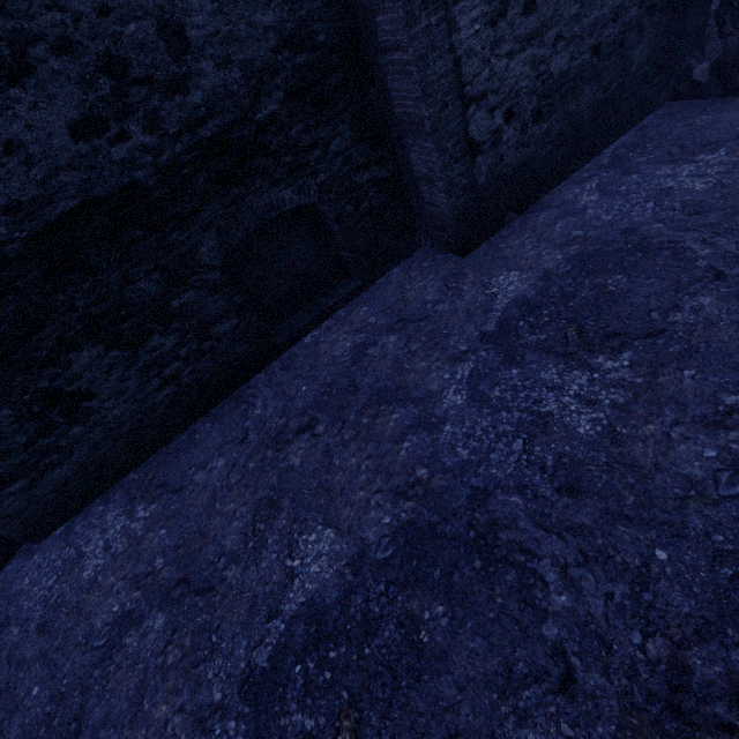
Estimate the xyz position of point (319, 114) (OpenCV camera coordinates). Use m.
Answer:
(-0.52, -2.65, 3.84)

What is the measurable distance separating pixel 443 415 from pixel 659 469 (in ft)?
4.98

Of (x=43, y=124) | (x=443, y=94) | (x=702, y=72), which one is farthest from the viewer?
(x=702, y=72)

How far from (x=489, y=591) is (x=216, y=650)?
6.52 ft

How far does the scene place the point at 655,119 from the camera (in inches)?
206

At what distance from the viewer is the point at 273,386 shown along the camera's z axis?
4.50 meters

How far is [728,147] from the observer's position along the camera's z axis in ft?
13.9

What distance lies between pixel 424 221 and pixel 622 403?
132 inches

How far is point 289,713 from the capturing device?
2.25 m

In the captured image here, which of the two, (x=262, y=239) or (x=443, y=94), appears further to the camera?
(x=262, y=239)

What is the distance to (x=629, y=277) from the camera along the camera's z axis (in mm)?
3498

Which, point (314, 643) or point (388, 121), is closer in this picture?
point (314, 643)

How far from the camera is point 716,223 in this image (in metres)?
3.54

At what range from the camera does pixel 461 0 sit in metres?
3.33

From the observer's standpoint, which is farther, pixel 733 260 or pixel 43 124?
pixel 733 260

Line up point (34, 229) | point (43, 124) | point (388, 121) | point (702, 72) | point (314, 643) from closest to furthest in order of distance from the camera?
point (314, 643), point (43, 124), point (34, 229), point (388, 121), point (702, 72)

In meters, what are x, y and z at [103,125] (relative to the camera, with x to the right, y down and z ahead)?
(-2.15, -1.98, 2.99)

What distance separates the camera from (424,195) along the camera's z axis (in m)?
4.59

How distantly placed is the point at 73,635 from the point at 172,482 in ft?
4.68

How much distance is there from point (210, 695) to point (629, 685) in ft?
8.25

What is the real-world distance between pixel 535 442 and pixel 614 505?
62 cm

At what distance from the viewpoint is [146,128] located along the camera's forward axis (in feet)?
10.3

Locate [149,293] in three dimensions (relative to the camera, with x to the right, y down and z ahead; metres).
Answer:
(-2.21, -0.76, 3.71)
